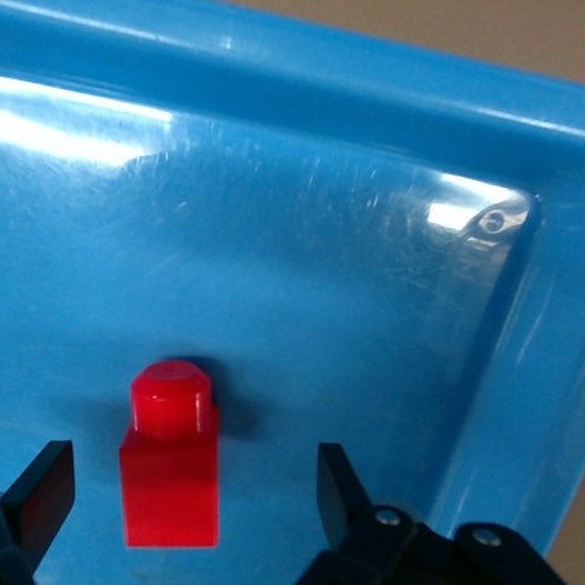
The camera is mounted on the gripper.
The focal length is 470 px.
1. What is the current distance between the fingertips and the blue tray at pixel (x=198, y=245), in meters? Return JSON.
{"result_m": 0.080}
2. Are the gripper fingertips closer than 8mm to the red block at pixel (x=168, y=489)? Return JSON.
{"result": false}
